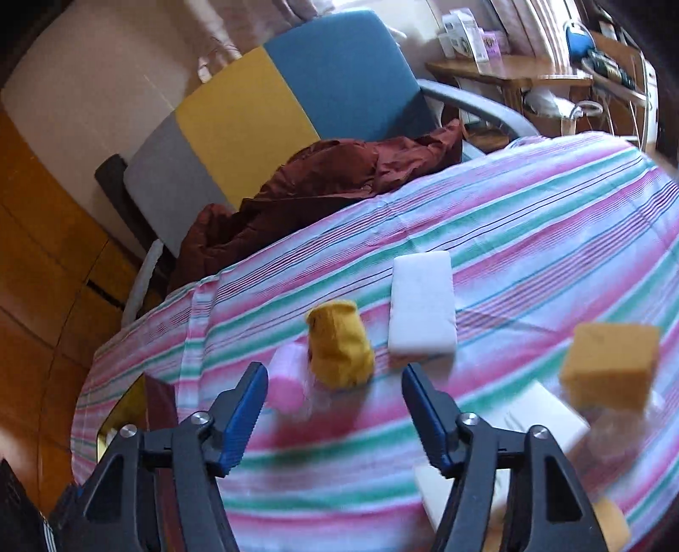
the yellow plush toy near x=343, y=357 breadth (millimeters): 45
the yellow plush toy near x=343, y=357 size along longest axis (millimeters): 65
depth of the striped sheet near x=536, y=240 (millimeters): 207
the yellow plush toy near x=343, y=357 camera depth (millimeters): 181
